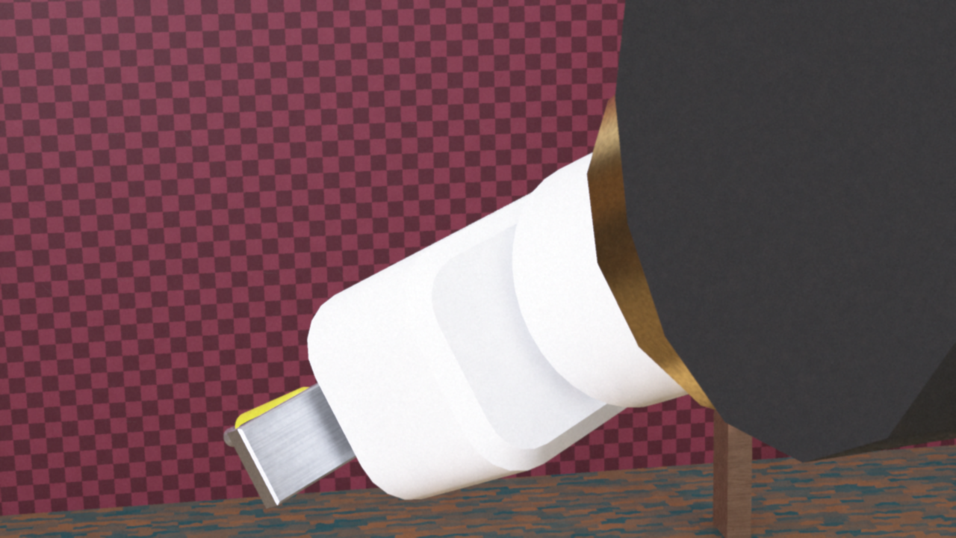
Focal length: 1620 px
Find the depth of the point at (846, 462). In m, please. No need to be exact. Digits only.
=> 4.0
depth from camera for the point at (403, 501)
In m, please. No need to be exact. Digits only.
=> 3.8
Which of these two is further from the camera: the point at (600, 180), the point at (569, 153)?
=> point at (569, 153)
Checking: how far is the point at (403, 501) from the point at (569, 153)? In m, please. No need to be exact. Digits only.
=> 0.9
